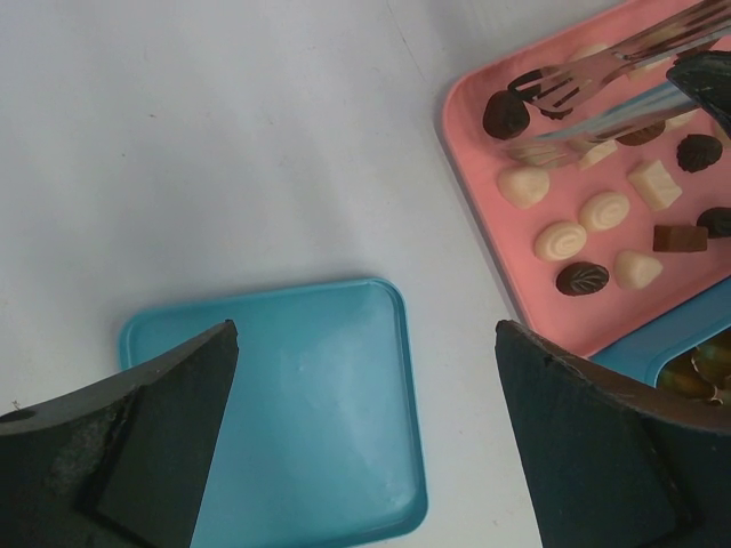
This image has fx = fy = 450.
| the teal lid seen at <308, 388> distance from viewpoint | 30.7 centimetres. |
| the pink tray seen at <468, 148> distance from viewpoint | 31.3 centimetres. |
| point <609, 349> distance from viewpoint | 33.1 centimetres. |
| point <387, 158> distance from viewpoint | 30.7 centimetres. |
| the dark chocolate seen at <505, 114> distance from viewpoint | 30.7 centimetres. |
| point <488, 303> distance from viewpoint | 32.6 centimetres. |
